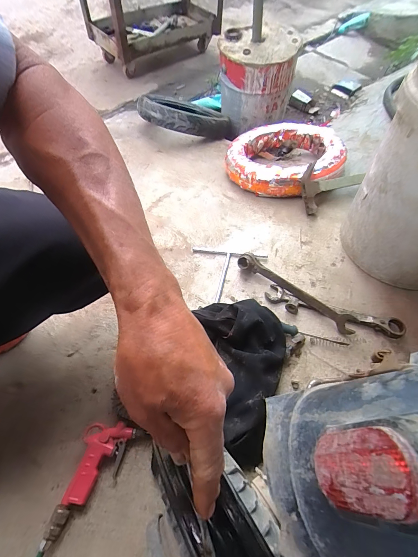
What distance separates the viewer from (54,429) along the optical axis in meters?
0.480

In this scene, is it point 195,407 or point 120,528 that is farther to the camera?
point 120,528

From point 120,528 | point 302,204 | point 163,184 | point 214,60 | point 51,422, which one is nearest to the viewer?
point 120,528

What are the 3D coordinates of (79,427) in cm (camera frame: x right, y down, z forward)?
(-22.8, 26.0, 48.3)

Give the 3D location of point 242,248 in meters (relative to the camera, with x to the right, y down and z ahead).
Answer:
(0.084, -0.075, 0.688)

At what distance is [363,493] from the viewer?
4.69 inches

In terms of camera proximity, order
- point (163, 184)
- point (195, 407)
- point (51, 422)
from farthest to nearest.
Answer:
point (163, 184)
point (51, 422)
point (195, 407)

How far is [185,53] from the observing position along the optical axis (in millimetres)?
1866

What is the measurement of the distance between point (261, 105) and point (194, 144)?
31.6 centimetres

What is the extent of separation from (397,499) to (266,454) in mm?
110

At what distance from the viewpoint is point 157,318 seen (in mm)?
186

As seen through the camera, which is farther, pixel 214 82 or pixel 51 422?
pixel 214 82

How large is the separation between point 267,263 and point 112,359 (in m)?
0.404

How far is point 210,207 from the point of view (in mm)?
809

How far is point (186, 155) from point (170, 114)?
0.462 feet

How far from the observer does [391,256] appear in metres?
0.576

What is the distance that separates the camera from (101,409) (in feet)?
1.638

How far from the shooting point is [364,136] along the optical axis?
1.001 m

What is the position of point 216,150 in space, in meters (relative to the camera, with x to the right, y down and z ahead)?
(0.029, -0.474, 1.023)

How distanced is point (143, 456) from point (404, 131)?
0.692m

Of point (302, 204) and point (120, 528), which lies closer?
point (120, 528)

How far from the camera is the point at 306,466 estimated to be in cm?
16.7

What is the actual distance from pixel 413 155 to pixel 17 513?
0.841 m
